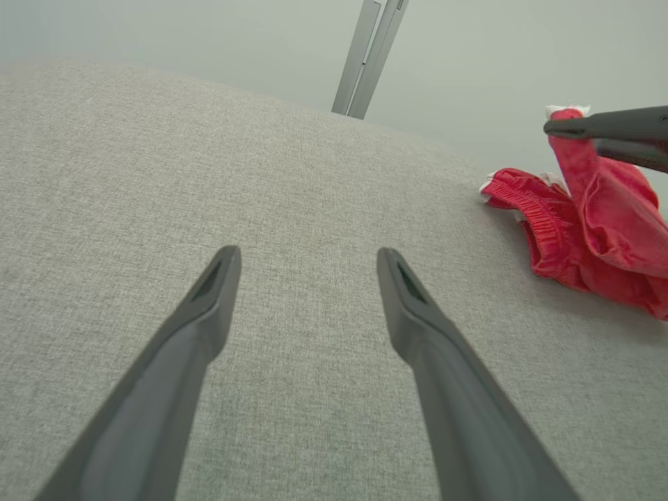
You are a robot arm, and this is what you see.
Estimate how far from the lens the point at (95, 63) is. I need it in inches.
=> 13.3in
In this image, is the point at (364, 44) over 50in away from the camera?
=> no
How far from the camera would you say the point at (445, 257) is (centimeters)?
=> 25.4cm
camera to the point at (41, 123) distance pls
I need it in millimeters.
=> 233mm
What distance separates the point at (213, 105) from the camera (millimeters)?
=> 327mm
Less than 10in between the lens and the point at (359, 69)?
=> no
